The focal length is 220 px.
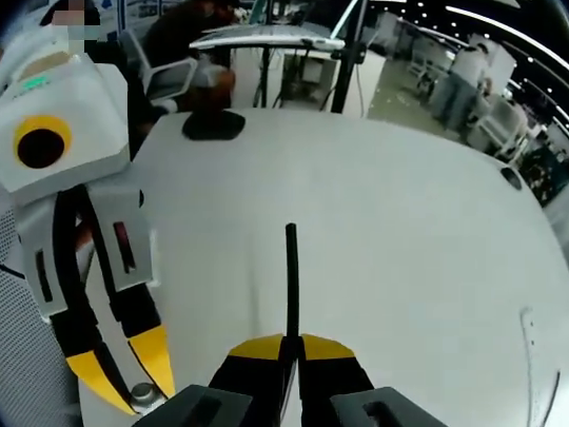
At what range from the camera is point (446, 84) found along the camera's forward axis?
2.152 metres

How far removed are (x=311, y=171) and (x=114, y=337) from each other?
29.1 cm

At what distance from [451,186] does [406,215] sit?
168 mm

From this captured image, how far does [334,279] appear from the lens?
19.3 cm

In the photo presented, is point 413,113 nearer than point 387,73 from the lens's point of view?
Yes

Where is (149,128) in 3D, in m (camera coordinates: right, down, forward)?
(-0.449, -0.292, 0.606)

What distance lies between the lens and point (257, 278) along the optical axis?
0.187m

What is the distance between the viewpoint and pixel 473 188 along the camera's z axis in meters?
0.333

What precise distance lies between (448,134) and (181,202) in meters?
3.291

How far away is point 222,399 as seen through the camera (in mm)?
45

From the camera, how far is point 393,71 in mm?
3725

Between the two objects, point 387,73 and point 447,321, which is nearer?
point 447,321

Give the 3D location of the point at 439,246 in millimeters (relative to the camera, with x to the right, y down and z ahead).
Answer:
(196, 38, 230)

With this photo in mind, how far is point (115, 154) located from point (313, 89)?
251.8 centimetres

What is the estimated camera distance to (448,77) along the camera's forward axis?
80.96 inches

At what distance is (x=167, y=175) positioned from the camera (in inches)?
10.14

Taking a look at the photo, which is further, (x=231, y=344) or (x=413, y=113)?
(x=413, y=113)

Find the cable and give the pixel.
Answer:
(291, 270)
